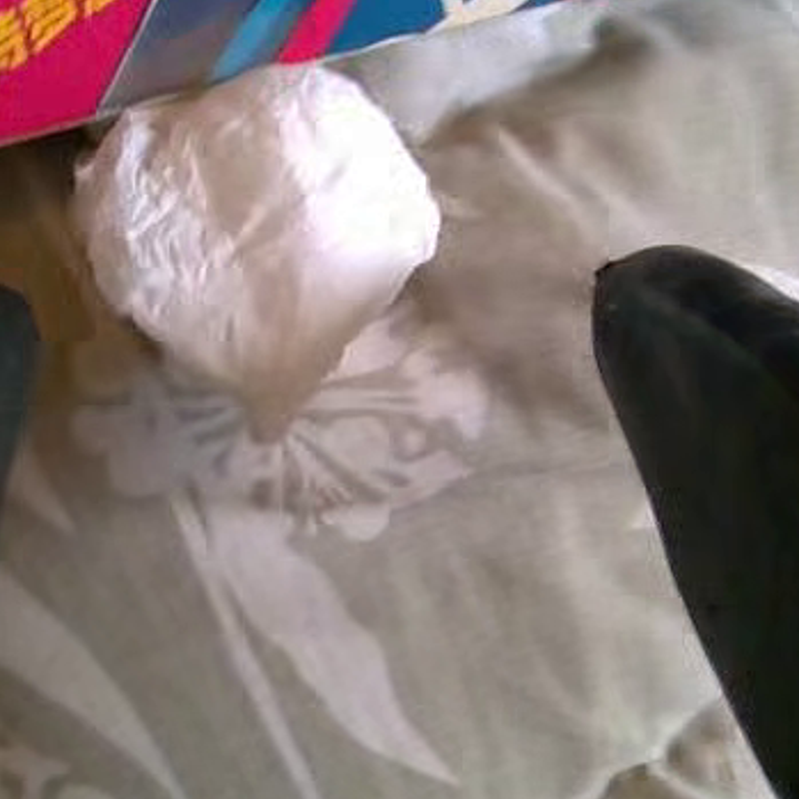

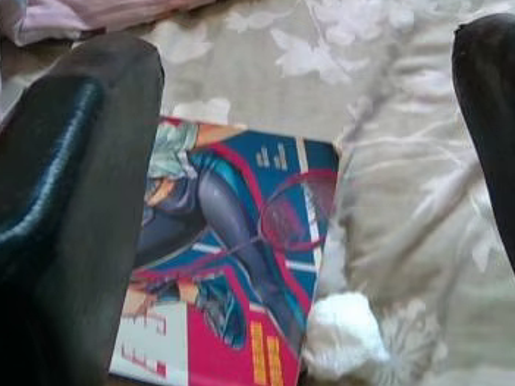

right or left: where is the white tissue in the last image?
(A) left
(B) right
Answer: B
